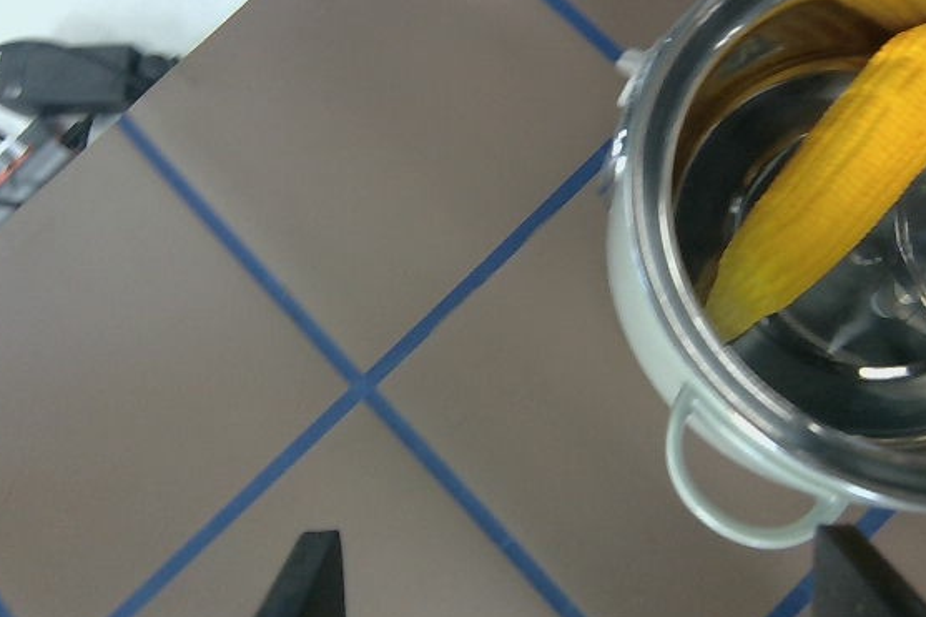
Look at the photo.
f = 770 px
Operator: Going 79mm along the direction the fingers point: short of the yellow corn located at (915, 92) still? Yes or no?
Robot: Yes.
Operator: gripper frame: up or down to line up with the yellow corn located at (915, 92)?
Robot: up
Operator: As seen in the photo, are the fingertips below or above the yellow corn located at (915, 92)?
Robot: Below.
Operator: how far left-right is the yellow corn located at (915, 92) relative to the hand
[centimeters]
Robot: 16 to the right
